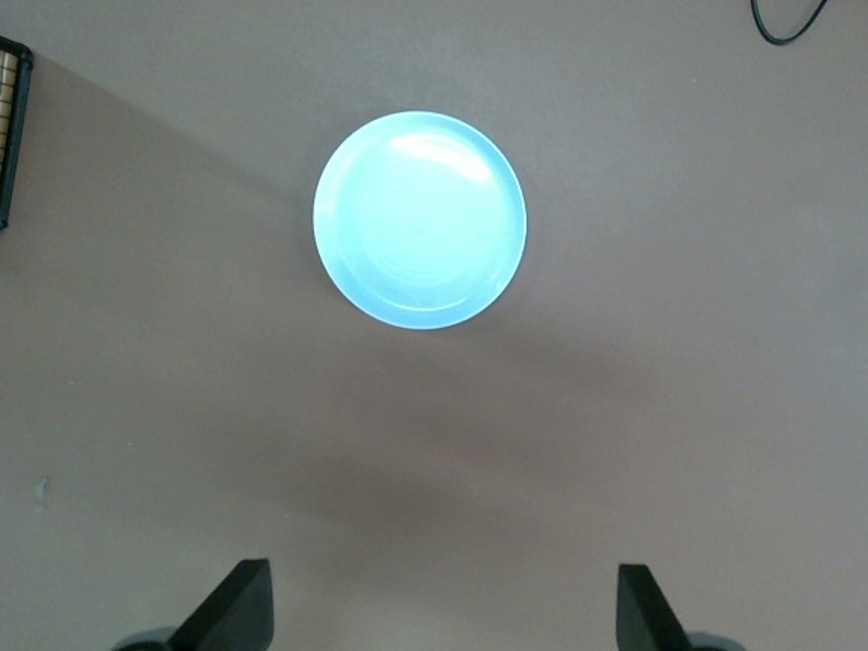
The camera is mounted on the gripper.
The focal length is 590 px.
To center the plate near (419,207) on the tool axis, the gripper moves 5 centimetres to the left and 16 centimetres up.
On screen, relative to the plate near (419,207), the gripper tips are lower.
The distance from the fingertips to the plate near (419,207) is 41 centimetres.
